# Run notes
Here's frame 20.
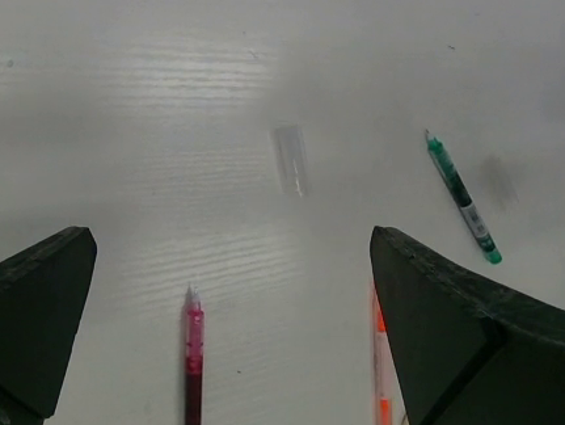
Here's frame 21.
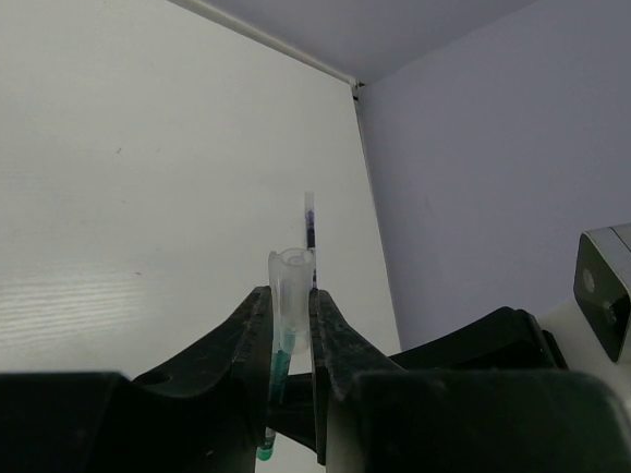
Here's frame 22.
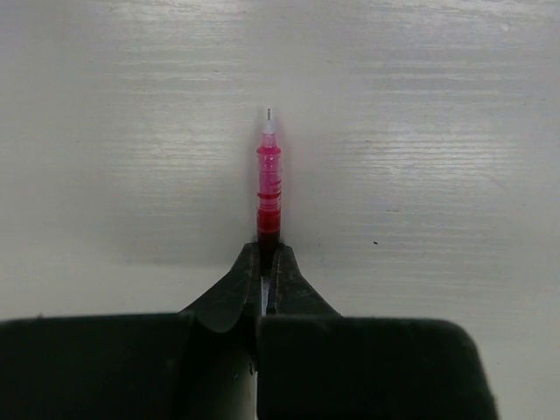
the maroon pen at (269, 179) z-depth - 5.1 inches
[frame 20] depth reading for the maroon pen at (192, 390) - 11.2 inches
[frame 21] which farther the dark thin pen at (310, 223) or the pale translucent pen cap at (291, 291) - the dark thin pen
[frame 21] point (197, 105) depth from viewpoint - 19.4 inches
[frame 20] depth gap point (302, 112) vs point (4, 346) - 7.8 inches
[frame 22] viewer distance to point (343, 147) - 5.0 inches
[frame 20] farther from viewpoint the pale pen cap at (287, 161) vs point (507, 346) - the pale pen cap at (287, 161)
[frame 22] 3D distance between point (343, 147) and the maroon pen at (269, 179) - 1.2 inches
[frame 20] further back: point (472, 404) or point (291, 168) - point (291, 168)
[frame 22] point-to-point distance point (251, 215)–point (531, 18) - 4.6 inches
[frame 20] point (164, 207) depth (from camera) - 10.3 inches
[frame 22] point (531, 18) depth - 4.2 inches
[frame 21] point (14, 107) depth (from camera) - 13.3 inches
